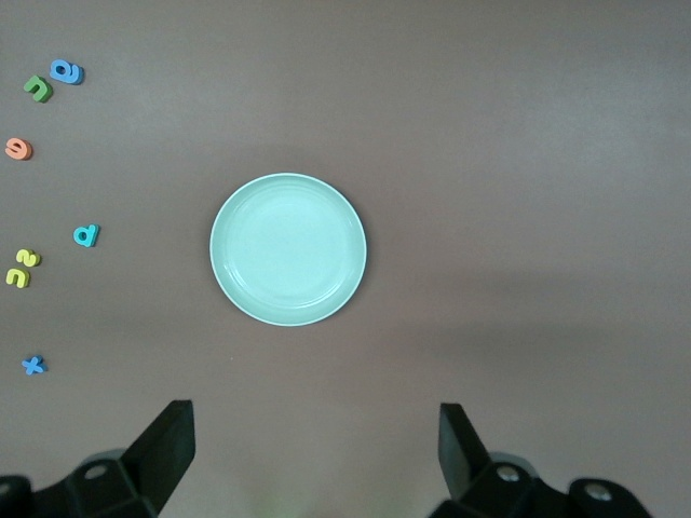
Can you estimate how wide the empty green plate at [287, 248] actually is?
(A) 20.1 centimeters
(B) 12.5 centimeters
A
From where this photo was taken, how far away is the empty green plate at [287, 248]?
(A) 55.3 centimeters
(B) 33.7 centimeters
A
